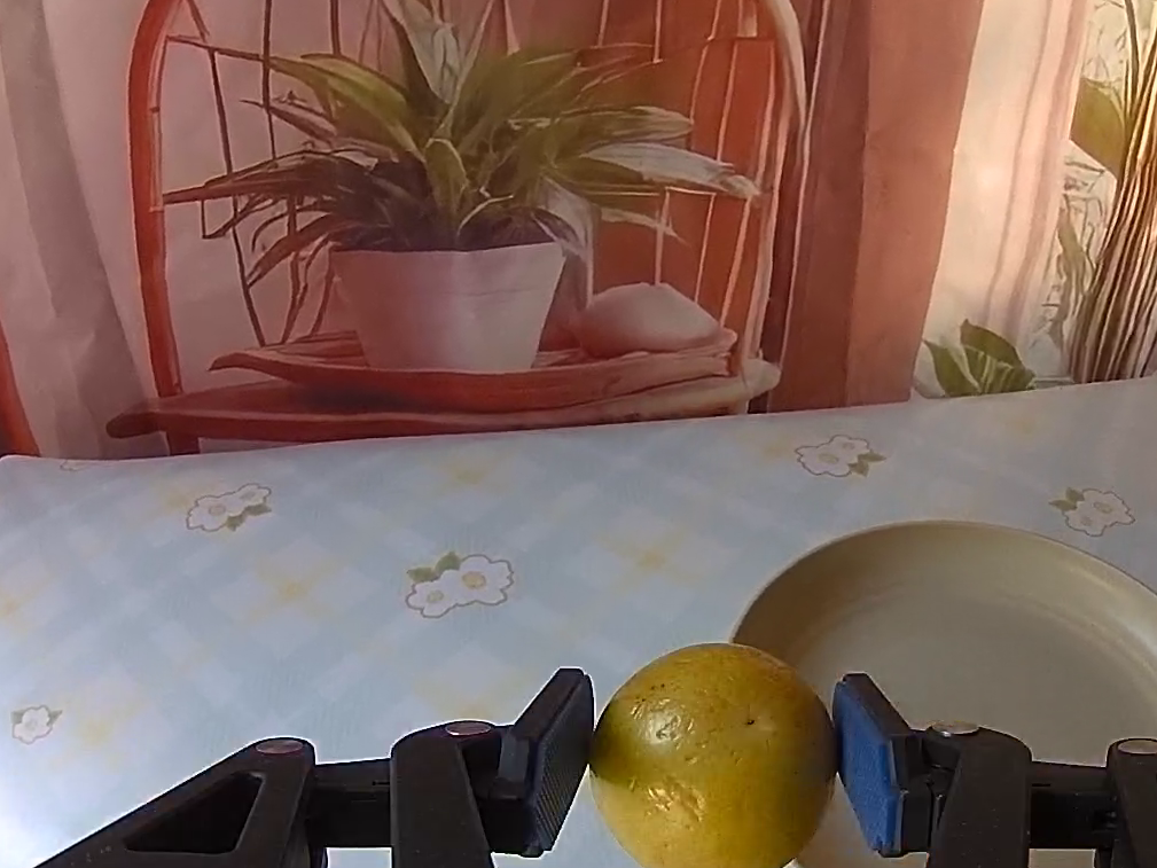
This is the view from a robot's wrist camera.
Input: Of the plate at <1008, 630> and the yellow-green fruit at <714, 753>, which is a longer way from the camera?
Output: The plate.
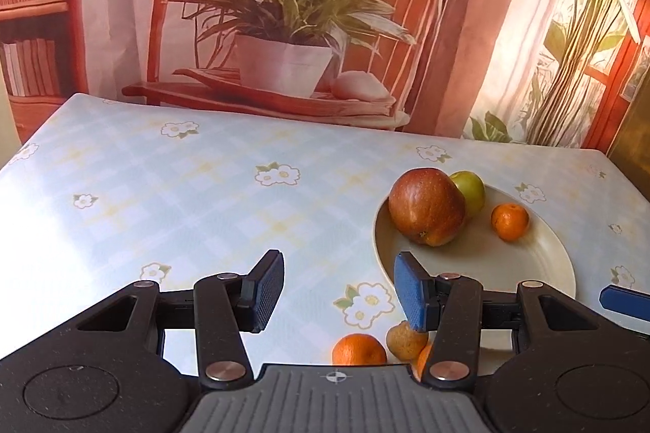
Input: Of the small orange at <357, 349> and the brownish fruit at <427, 207>, which is a longer way from the camera?
Output: The brownish fruit.
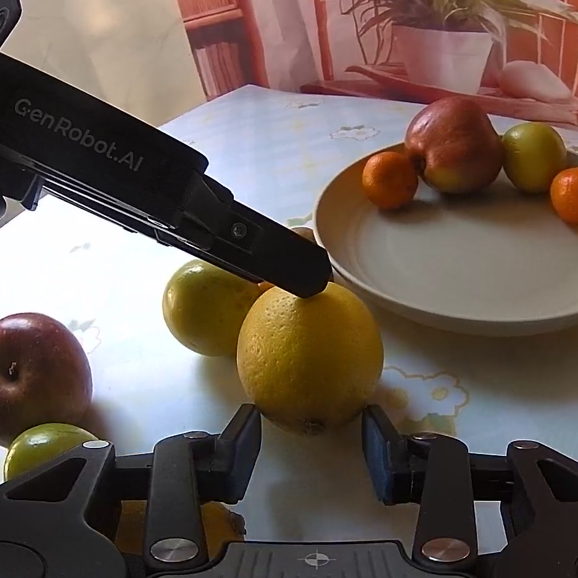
Input: Of the red apple at <29, 375> and the beige plate at <491, 261>, which is a longer way from the camera?
Output: The beige plate.
